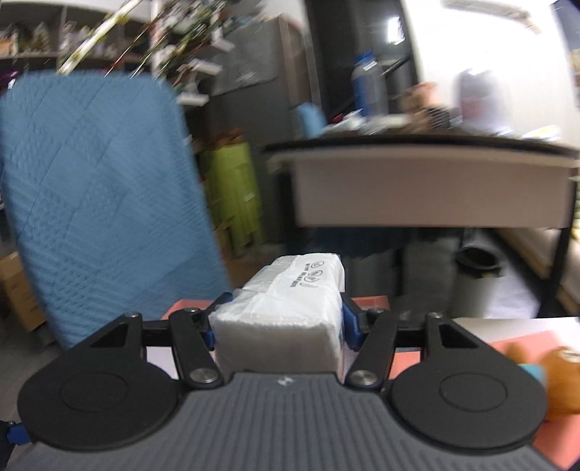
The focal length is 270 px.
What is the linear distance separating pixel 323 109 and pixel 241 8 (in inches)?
45.83

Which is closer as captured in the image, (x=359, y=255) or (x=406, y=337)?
(x=406, y=337)

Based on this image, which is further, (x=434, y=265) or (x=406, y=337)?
(x=434, y=265)

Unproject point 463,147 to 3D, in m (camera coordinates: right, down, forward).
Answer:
(0.285, -0.142, 0.346)

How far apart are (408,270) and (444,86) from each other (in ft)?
5.108

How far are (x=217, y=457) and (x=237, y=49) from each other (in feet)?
6.910

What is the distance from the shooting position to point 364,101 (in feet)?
1.922

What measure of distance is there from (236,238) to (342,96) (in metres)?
1.505

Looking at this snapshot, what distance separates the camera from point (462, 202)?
45.8 centimetres

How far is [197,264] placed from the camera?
0.463 m

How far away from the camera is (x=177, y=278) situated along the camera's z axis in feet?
1.378

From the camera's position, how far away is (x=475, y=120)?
429 mm

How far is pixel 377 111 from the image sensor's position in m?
0.583

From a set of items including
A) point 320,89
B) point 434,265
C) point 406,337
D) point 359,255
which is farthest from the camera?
point 320,89

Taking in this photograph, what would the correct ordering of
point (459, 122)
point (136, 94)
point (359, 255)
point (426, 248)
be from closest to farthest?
point (136, 94) → point (459, 122) → point (359, 255) → point (426, 248)

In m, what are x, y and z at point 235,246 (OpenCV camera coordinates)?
(-0.329, 0.064, 1.808)

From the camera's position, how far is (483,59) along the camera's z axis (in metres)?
1.422

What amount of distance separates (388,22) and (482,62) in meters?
0.884

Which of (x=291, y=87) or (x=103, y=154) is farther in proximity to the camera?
(x=291, y=87)

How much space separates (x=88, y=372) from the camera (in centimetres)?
4.8

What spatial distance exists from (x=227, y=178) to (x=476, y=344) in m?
1.675

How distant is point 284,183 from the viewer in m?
0.596

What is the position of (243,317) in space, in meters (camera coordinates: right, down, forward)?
(-0.015, 0.029, 0.093)
